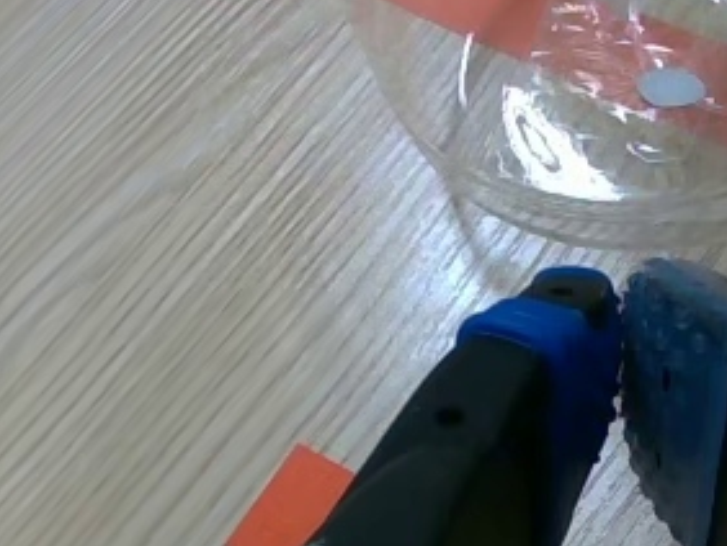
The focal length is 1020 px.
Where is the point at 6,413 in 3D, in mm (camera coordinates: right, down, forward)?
(-63, 25, 195)

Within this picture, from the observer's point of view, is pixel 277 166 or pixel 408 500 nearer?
pixel 408 500

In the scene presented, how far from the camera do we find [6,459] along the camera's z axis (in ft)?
0.62

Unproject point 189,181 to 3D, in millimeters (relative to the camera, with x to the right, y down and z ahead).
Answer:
(-34, -18, 209)

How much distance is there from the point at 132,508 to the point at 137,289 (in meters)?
0.04

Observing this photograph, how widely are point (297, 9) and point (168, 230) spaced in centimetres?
5.8

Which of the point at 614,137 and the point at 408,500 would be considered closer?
the point at 408,500

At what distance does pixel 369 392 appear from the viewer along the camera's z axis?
0.552ft

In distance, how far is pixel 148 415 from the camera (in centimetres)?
18.3

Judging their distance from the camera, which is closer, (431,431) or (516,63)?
(431,431)

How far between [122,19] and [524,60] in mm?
101

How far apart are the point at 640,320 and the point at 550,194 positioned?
6.0cm

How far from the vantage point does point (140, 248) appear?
20.4 centimetres

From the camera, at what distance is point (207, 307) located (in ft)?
0.62

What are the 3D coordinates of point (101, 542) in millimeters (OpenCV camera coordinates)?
(-42, 44, 174)

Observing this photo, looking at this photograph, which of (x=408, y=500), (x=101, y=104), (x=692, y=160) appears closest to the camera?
(x=408, y=500)

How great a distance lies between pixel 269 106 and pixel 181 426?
0.07 metres

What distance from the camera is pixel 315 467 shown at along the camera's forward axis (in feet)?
0.54

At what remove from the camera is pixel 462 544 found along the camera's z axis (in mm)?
79

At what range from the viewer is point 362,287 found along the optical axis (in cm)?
18.0

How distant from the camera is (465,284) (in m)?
0.17

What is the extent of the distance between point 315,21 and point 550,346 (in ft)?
0.44

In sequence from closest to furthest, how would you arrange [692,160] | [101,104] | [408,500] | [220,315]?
[408,500] < [692,160] < [220,315] < [101,104]
